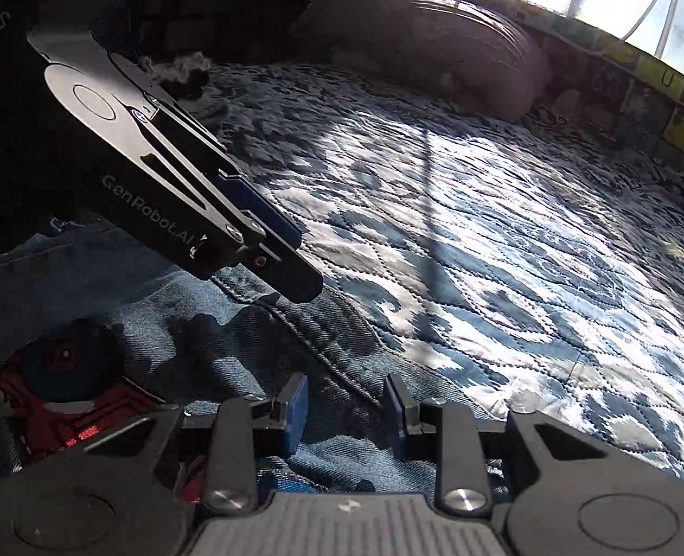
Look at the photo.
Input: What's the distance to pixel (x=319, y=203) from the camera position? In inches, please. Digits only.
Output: 11.7
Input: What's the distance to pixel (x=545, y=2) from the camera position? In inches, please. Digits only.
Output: 40.9
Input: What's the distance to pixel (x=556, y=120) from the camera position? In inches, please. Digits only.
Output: 34.9
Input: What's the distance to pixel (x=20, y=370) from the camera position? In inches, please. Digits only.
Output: 5.3
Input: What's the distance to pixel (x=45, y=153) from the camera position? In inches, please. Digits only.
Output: 3.3
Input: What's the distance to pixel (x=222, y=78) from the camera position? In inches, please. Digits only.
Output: 20.4
